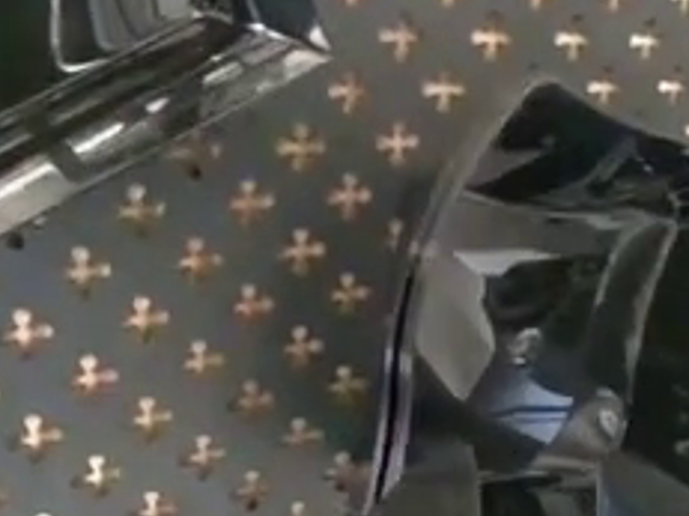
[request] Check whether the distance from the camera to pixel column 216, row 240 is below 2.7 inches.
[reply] No
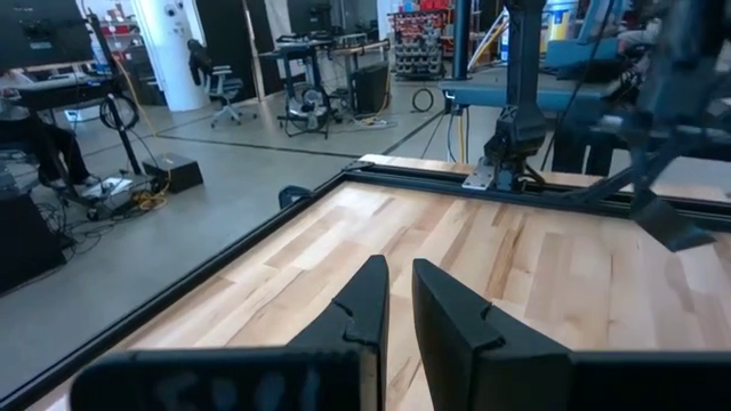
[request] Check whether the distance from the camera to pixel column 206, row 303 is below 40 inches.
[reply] Yes
